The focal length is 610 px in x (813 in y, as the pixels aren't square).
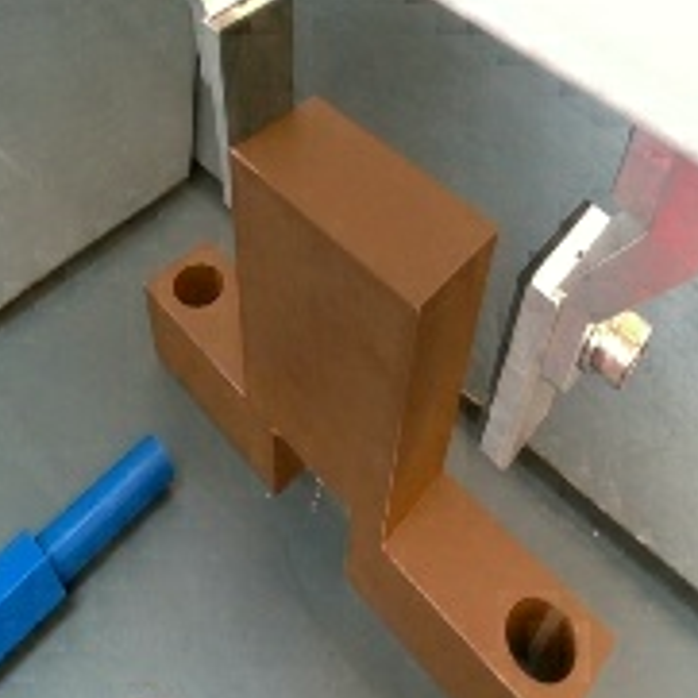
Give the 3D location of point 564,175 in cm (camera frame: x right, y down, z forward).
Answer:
(8.0, -4.8, 22.9)

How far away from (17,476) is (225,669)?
97 mm

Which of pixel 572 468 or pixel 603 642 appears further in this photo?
pixel 572 468

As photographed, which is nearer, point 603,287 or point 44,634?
point 603,287

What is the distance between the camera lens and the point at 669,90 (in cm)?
6.8

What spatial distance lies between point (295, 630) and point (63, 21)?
0.222 metres

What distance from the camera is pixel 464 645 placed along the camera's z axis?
0.532 ft

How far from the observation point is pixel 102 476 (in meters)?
0.198

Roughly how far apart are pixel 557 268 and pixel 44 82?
24.1cm

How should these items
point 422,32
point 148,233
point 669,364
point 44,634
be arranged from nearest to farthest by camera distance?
point 44,634
point 669,364
point 422,32
point 148,233

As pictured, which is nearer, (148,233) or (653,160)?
(653,160)

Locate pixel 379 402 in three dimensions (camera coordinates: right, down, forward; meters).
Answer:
(0.007, 0.010, 0.148)

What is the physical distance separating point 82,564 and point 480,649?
124 millimetres

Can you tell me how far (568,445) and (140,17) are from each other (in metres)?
0.240

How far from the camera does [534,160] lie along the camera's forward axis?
9.21 inches

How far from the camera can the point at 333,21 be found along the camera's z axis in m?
0.276

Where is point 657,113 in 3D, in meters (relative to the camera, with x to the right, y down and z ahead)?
(0.034, -0.020, 0.070)

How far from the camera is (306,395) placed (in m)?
0.172

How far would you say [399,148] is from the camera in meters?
0.261

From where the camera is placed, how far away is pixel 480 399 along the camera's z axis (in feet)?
0.768

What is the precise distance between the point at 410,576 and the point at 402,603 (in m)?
0.012

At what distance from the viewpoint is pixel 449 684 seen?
0.178 m

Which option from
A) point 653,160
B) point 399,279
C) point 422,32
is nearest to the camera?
point 653,160
